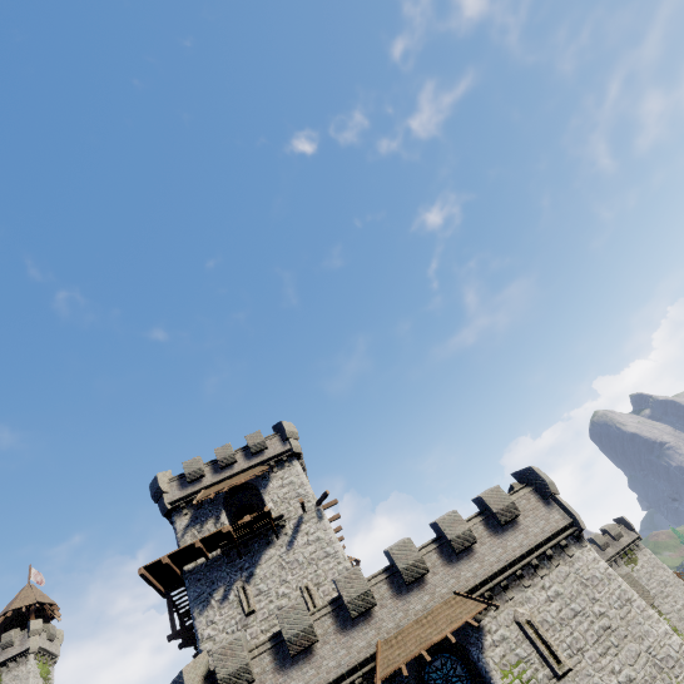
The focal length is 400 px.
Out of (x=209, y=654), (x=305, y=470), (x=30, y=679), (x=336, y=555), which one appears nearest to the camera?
(x=209, y=654)

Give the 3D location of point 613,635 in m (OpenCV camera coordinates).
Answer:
(12.08, 13.47, 16.67)

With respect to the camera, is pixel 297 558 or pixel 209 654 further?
pixel 297 558

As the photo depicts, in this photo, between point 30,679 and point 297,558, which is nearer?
point 297,558

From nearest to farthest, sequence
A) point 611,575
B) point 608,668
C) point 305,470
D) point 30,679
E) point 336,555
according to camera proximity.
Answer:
point 608,668 → point 611,575 → point 336,555 → point 305,470 → point 30,679

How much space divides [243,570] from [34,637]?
1821 inches

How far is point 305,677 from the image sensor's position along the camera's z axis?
16.1 m

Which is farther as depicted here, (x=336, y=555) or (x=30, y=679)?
(x=30, y=679)

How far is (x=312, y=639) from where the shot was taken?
55.3 feet

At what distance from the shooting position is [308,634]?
666 inches

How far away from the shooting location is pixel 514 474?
23.0m

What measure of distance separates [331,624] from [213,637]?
9506 mm

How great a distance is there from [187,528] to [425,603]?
17.8 m

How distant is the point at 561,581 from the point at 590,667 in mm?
3368

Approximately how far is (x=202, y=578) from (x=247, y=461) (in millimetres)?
8531

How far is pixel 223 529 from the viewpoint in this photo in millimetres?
25125

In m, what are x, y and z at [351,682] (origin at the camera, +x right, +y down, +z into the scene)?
(0.38, 14.74, 15.87)

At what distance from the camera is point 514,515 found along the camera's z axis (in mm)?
20585

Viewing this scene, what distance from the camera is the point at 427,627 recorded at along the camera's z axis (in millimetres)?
16855

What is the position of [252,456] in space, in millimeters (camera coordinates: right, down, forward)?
(-7157, 9878, 31459)

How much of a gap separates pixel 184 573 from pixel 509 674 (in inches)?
781

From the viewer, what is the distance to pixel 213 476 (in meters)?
30.3

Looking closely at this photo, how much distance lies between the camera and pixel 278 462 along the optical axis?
31.4m
